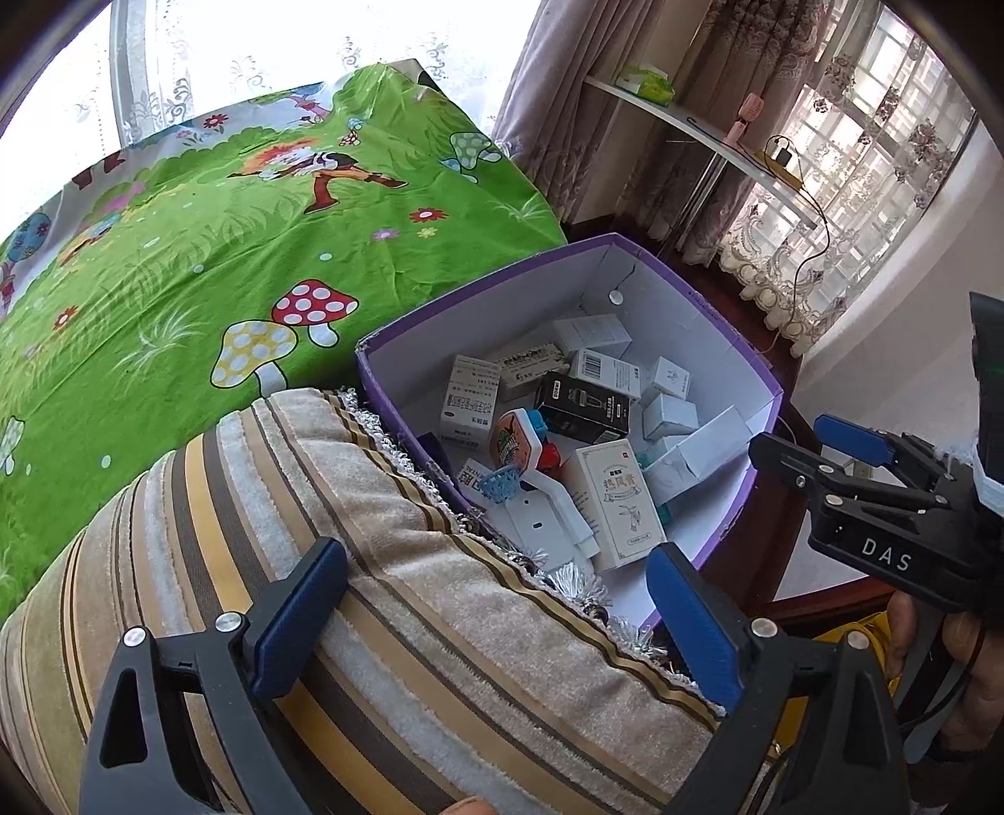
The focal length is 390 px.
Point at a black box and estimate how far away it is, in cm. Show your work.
Location: (576, 409)
Edges: (574, 438), (590, 383)
Span in the image = sqrt((590 - 574)^2 + (438 - 383)^2) = 57 px
Actual span: about 5.2 cm
Distance = focal length * actual span / span in the image = 390 * 5.2 / 57 = 35.6 cm
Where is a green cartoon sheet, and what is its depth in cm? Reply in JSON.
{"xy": [214, 267], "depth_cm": 24.2}
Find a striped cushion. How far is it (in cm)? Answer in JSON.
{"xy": [451, 680], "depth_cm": 8.0}
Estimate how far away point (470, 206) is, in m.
0.327
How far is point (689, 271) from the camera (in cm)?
151.1
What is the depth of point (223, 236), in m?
0.261
